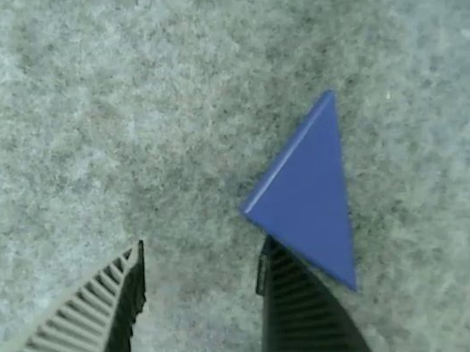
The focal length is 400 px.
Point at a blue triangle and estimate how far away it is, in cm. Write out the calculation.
Location: (297, 203)
Edges: (246, 201), (345, 190)
Apparent size = √((345 - 246)² + (201 - 190)²) = 100 px
True size ≈ 3.3 cm
Distance = focal length · true size / apparent size = 400 · 3.3 / 100 = 13.2 cm
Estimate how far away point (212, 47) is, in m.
0.131
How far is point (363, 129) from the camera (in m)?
0.139
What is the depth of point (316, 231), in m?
0.132
